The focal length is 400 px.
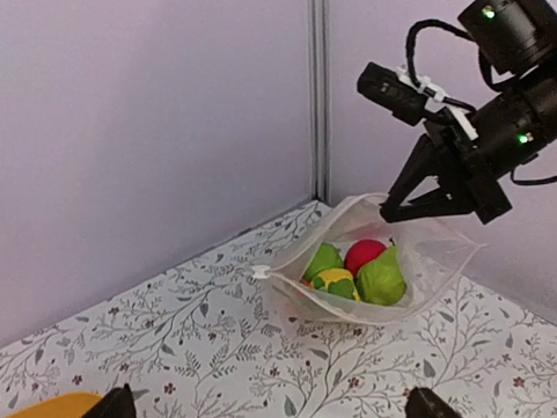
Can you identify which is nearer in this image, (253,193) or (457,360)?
(457,360)

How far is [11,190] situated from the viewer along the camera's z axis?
47.2 cm

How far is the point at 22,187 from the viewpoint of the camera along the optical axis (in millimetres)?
484

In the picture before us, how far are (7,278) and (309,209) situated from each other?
2.004 ft

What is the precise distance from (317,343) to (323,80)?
1.729 ft

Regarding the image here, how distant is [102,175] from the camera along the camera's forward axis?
56.6 cm

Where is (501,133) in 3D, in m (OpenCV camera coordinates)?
(0.170, -0.057, 0.265)

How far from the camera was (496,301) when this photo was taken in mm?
576

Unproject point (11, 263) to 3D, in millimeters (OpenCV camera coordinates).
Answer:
(-407, 83, 503)

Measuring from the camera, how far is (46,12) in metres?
0.419

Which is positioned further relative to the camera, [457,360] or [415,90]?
[457,360]

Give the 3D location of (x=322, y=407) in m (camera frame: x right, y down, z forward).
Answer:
(0.056, 0.245, 0.447)

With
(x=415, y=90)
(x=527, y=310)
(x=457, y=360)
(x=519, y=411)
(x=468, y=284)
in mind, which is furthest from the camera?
(x=468, y=284)

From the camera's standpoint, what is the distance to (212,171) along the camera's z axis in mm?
710

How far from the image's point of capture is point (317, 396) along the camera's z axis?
462 millimetres

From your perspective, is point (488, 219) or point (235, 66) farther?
point (235, 66)

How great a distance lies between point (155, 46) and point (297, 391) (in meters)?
0.531

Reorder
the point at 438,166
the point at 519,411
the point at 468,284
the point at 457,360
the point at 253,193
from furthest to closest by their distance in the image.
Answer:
the point at 253,193 > the point at 468,284 > the point at 457,360 > the point at 519,411 > the point at 438,166

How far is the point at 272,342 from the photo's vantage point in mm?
544

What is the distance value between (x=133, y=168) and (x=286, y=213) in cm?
35.8

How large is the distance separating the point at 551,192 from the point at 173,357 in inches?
24.82

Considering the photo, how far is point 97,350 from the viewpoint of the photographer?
0.529 metres

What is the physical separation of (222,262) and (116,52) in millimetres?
404
